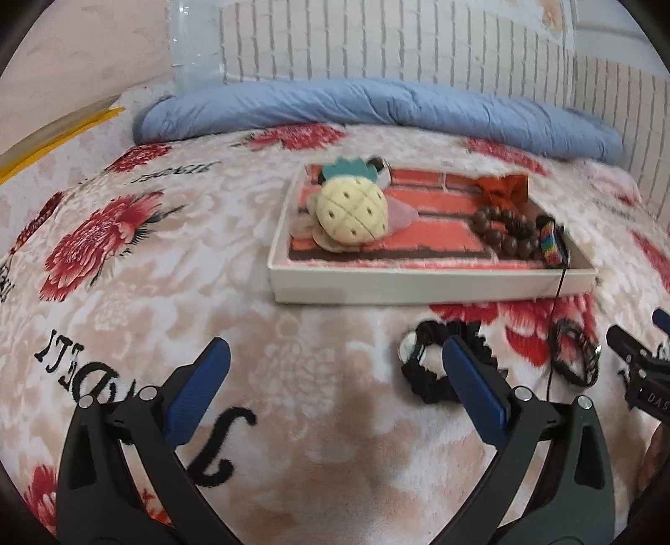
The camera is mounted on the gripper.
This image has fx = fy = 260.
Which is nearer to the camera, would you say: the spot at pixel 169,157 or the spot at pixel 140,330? The spot at pixel 140,330, I think.
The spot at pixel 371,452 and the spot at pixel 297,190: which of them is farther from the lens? The spot at pixel 297,190 is further away.
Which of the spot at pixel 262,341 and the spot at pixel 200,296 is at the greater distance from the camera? The more distant is the spot at pixel 200,296.
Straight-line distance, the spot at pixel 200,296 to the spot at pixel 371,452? roughly 6.8 inches
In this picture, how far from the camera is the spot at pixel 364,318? Depth: 7.2 inches.
